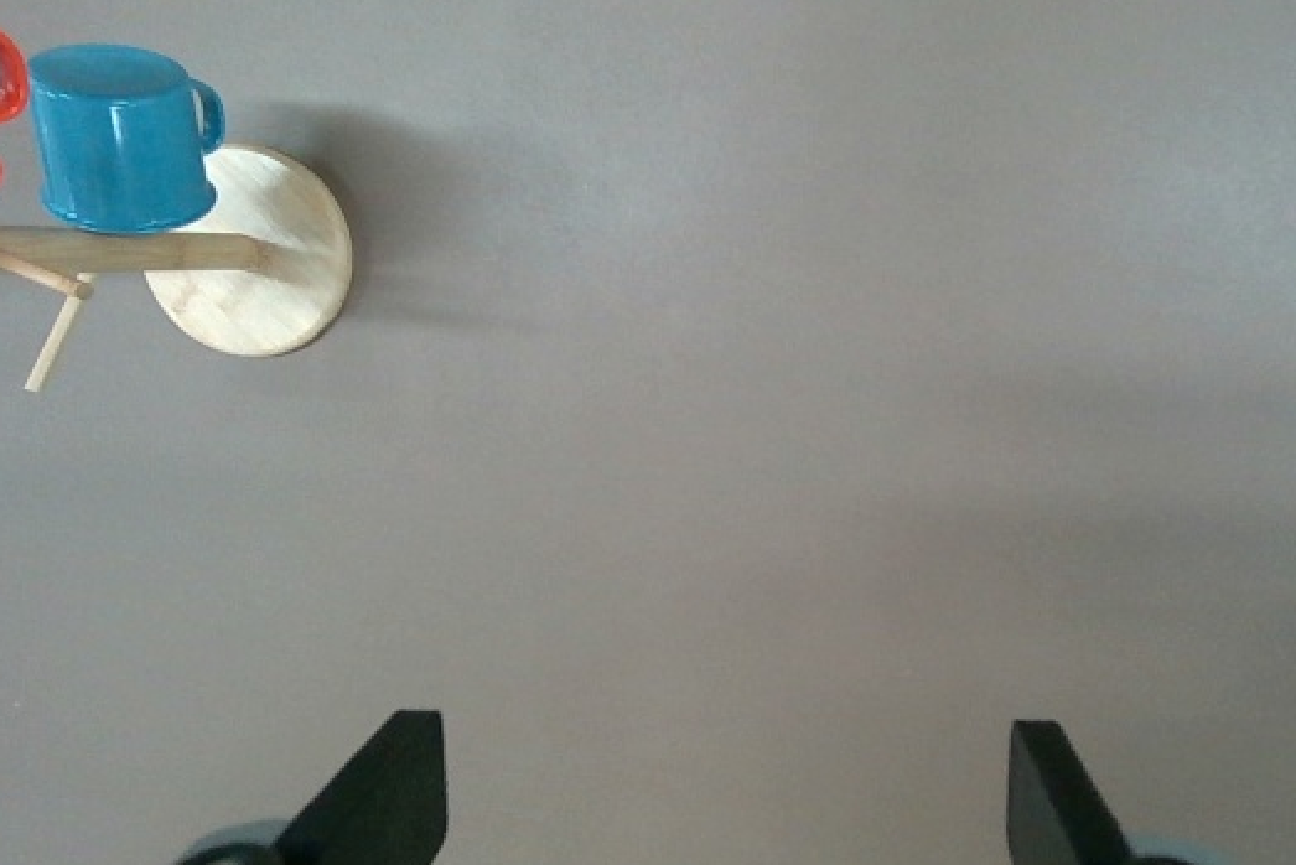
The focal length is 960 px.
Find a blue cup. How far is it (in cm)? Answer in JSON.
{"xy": [122, 135], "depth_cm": 44.9}
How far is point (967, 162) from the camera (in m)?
0.589
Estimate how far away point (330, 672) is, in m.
0.651
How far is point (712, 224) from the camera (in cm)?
59.8
